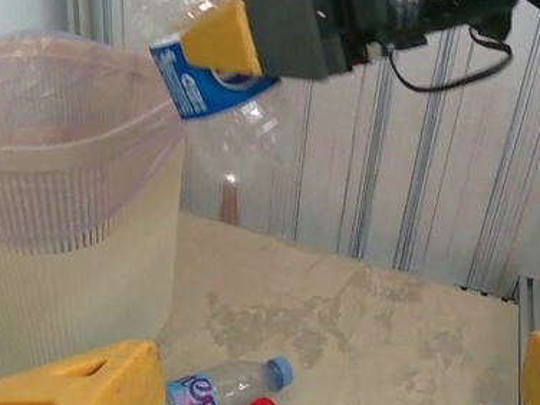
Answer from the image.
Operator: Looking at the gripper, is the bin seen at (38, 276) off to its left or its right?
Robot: Left
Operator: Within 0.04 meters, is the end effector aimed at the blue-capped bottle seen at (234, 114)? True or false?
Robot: False
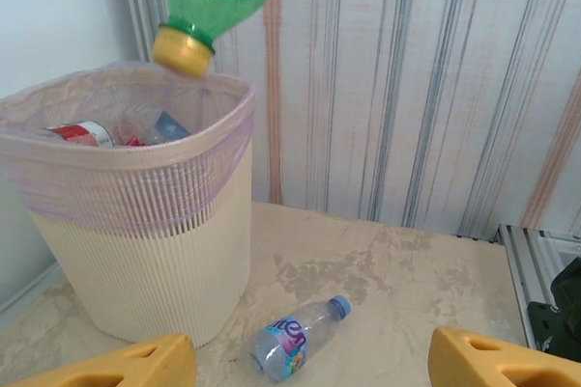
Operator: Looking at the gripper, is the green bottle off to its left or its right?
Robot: Left
